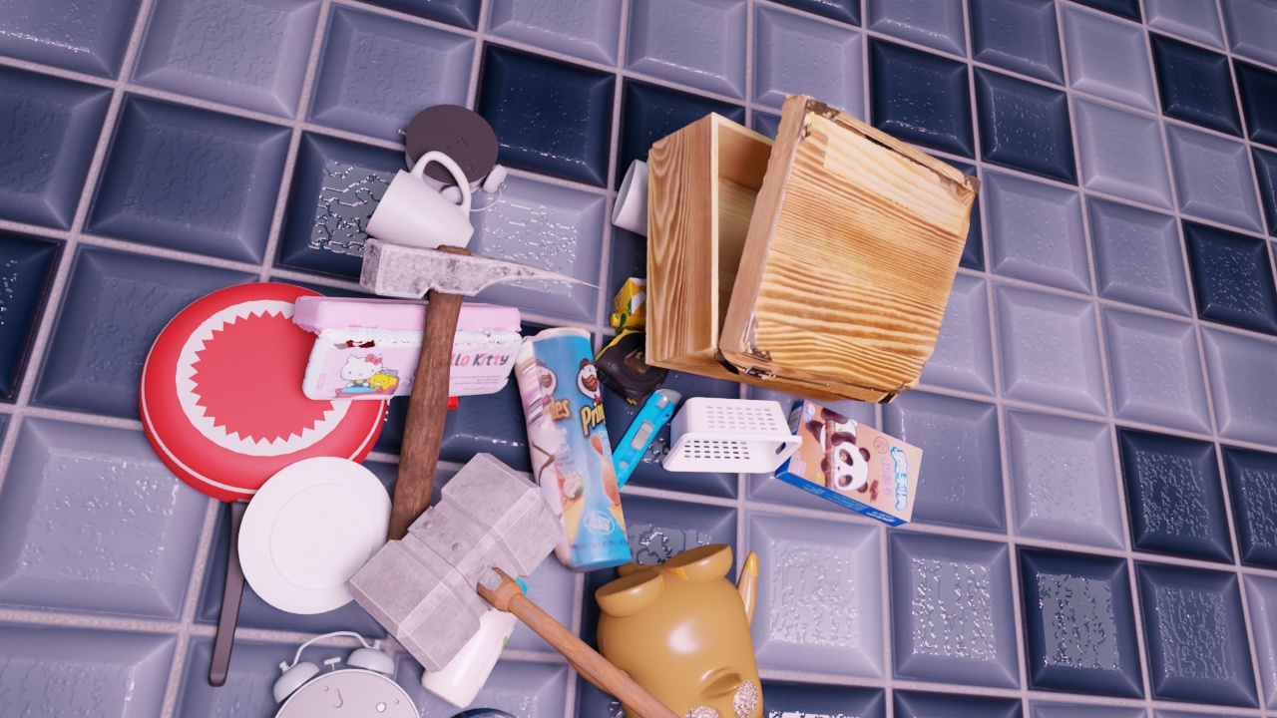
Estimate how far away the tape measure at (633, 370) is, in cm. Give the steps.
Edges: (611, 340), (658, 388)
Actual span across the line of sight ~ 6.9 cm
Span in the image = sqrt((658 - 611)**2 + (388 - 340)**2) = 67 px
Focal length ~ 920 px
Depth = focal length * actual span / span in the image = 920 * 6.9 / 67 = 94.7 cm
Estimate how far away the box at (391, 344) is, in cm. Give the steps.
Edges: (292, 321), (520, 321)
Actual span across the line of sight ~ 20.6 cm
Span in the image = 520 - 292 = 228 px
Depth = focal length * actual span / span in the image = 920 * 20.6 / 228 = 83.1 cm
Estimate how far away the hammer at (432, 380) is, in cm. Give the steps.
Edges: (577, 280), (387, 539)
Actual span across the line of sight ~ 28.7 cm
Span in the image = sqrt((577 - 387)**2 + (539 - 280)**2) = 321 px
Depth = focal length * actual span / span in the image = 920 * 28.7 / 321 = 82.3 cm
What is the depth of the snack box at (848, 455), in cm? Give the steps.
Edges: (788, 425), (917, 479)
Actual span across the line of sight ~ 15.1 cm
Span in the image = sqrt((917 - 788)**2 + (479 - 425)**2) = 140 px
Depth = focal length * actual span / span in the image = 920 * 15.1 / 140 = 99.2 cm
